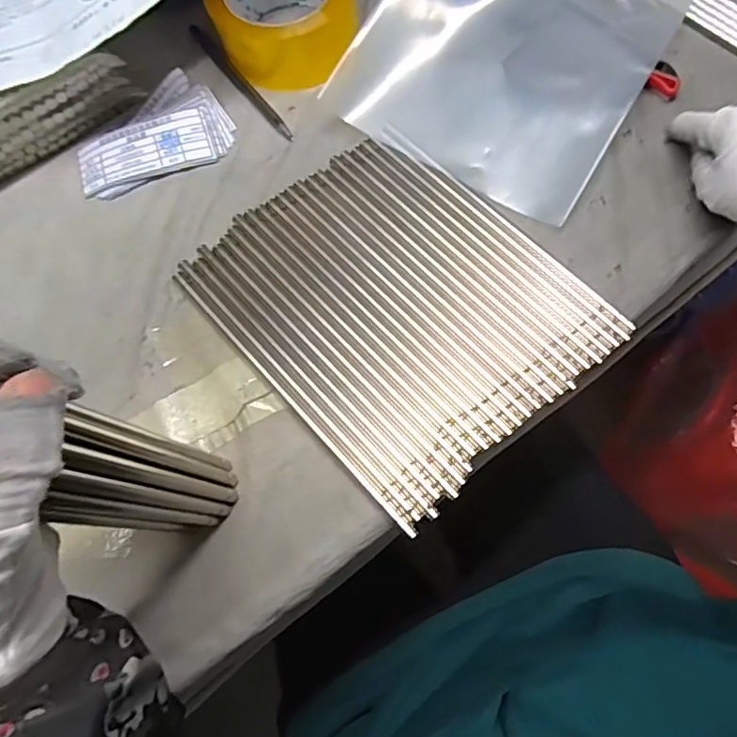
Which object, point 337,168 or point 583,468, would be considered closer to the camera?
point 337,168

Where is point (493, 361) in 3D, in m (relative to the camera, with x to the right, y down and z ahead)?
(0.079, -0.005, 0.348)

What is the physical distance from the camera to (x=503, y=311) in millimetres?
359

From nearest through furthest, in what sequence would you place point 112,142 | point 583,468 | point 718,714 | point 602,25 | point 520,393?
1. point 718,714
2. point 520,393
3. point 602,25
4. point 112,142
5. point 583,468

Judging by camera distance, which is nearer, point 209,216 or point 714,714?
point 714,714

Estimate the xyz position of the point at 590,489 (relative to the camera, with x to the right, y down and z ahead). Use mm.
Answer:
(193, 105, 481)

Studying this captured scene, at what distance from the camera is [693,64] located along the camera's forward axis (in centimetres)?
40.2

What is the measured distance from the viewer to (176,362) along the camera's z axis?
37.8 cm

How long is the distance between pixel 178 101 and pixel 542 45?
0.898 ft

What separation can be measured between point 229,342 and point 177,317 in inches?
1.64

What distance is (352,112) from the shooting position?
409mm

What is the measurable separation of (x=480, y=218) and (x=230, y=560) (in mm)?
263

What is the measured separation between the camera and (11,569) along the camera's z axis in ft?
0.610

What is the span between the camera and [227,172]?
0.427m

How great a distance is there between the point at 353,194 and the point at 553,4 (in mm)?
211

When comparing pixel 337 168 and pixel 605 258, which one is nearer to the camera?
pixel 605 258

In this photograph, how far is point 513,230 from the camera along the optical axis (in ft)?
1.237

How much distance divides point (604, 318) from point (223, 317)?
0.244 m

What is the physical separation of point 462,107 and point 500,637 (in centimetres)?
37.8

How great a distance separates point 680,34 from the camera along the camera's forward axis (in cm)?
41.0

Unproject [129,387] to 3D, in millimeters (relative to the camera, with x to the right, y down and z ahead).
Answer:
(-145, 11, 379)

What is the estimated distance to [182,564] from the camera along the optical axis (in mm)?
344

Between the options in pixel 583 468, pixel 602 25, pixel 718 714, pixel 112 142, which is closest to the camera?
pixel 718 714
